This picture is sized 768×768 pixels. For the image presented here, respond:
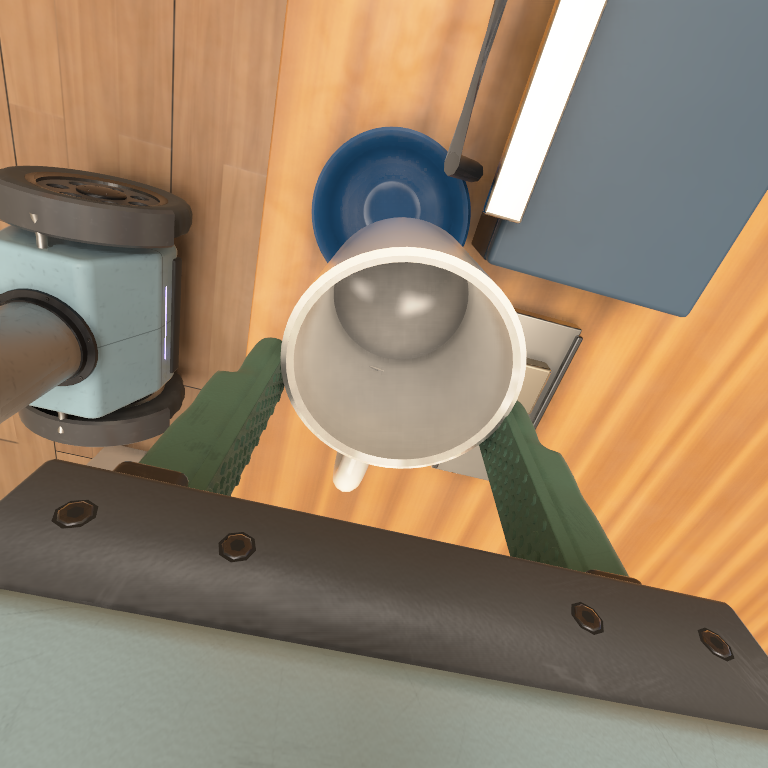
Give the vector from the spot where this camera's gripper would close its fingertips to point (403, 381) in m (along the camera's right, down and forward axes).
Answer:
(0.007, -0.004, 0.044)

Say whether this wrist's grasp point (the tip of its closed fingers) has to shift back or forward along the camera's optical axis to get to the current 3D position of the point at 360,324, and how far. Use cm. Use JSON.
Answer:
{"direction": "forward", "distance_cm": 5.6}

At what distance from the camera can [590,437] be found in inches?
17.07

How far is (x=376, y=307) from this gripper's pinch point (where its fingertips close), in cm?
6.5

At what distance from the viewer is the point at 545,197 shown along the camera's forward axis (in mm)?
263

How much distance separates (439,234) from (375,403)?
7.1 centimetres

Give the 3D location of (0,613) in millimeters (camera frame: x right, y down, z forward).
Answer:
(-38, 23, 42)

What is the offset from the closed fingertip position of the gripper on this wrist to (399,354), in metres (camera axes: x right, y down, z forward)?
(0.006, -0.018, 0.063)

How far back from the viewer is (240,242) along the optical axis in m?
1.072

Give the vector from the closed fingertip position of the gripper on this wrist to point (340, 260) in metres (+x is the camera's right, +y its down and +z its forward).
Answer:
(-0.014, -0.039, -0.030)

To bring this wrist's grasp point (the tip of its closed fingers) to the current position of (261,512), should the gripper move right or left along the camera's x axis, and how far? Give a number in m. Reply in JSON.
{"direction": "left", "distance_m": 0.020}

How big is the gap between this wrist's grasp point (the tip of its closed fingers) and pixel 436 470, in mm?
325

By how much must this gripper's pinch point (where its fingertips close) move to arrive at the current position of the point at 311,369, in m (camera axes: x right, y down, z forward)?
(-0.028, -0.008, 0.000)

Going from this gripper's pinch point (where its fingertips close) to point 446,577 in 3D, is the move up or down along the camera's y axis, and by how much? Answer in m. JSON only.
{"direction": "down", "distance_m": 0.025}

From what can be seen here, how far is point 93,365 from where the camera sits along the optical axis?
2.703 feet

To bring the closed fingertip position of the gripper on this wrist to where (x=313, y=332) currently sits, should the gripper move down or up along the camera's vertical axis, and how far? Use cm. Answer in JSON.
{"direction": "up", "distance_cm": 2.2}

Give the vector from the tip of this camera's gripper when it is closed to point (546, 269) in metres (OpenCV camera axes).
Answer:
(0.107, -0.080, 0.131)

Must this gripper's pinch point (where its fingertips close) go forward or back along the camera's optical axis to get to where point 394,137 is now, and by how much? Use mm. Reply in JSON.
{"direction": "forward", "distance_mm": 124}

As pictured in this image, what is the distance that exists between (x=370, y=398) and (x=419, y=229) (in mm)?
70

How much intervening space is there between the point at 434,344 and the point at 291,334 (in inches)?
4.00
